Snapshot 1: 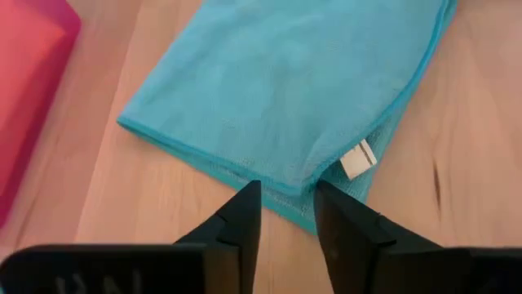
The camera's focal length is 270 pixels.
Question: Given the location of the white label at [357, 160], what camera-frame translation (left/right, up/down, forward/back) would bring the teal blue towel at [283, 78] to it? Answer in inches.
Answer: Right by 1.6 inches / down by 2.3 inches / back by 1.7 inches.

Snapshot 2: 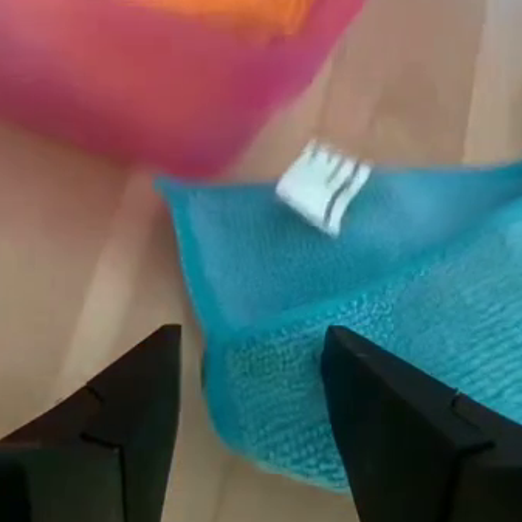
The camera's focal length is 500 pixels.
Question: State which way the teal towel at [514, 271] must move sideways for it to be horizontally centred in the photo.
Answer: Left.

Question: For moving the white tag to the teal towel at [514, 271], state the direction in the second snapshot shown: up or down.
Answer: Down.

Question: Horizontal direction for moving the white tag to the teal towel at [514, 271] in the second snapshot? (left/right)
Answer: Right.

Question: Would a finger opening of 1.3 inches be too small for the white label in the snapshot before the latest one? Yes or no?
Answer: No.

